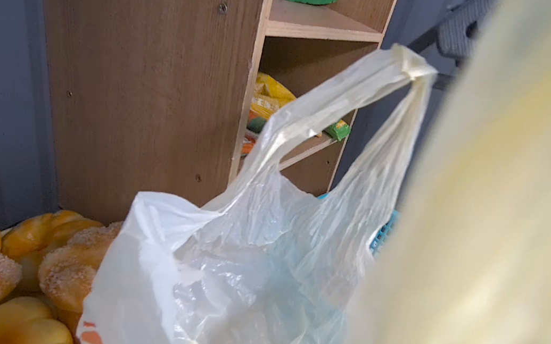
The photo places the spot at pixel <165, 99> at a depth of 0.39 m.
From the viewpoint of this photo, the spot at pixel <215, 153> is 0.37 m away.
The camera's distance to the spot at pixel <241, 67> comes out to 0.33 m.
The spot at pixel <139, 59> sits 0.39 m from the camera.
